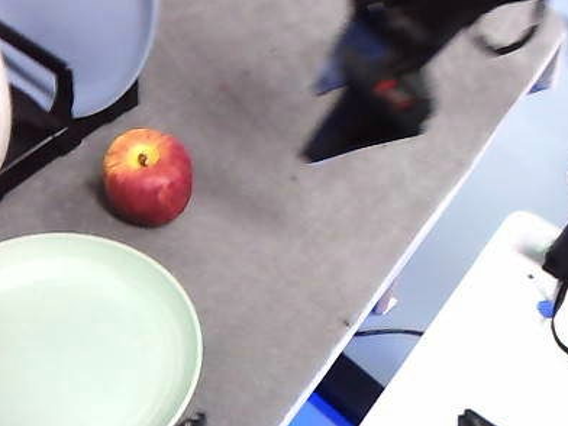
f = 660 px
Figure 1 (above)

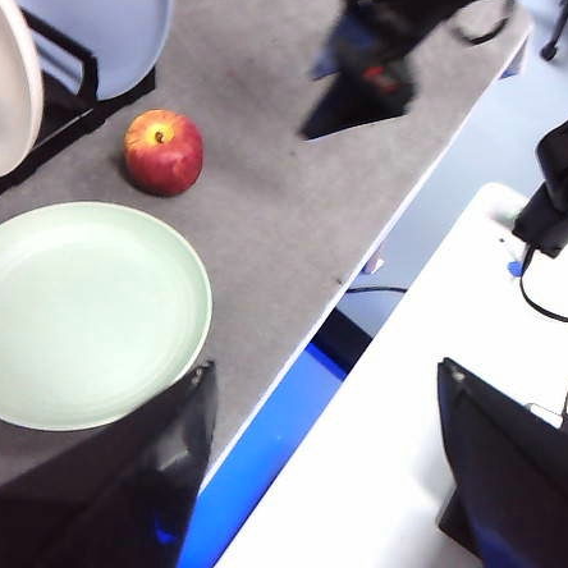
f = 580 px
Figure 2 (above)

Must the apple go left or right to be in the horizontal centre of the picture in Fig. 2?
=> right
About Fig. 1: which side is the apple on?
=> left
